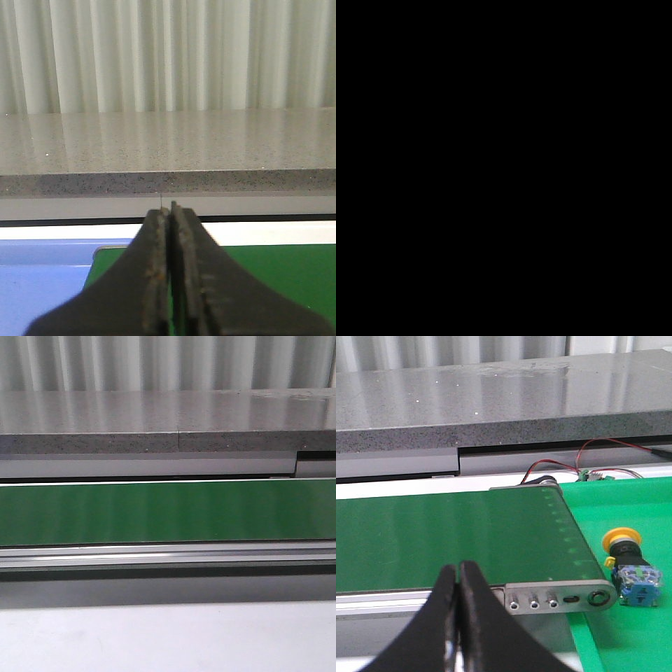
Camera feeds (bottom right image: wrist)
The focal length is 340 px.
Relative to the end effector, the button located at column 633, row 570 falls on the right.
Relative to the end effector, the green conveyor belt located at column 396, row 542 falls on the left.
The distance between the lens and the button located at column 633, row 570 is 12.5 inches.
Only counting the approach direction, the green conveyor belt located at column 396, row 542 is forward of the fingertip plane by 7.0 inches.
